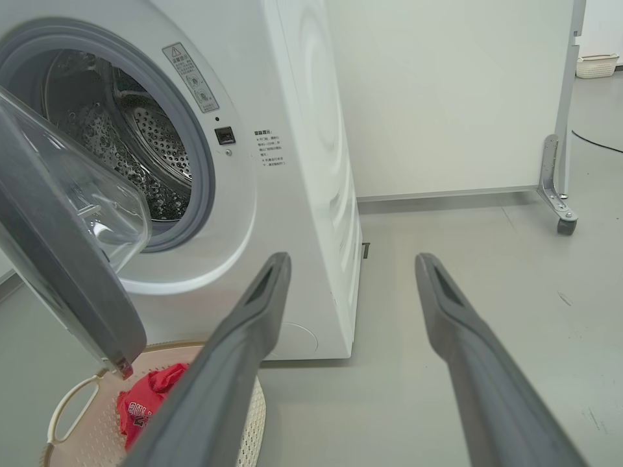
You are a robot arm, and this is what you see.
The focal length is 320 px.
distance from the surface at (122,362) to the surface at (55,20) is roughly 35.6 cm
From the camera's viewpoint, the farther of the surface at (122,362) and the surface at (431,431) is the surface at (431,431).
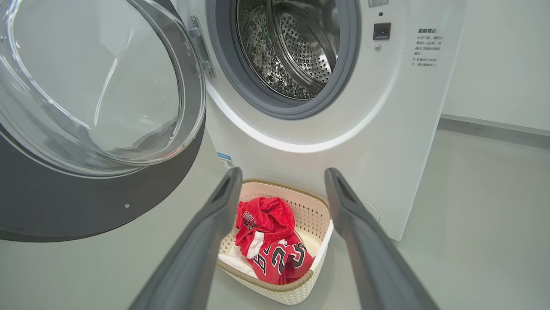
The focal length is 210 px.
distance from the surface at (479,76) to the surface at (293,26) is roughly 58.7 cm
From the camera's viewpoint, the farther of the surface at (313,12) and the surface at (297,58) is the surface at (297,58).
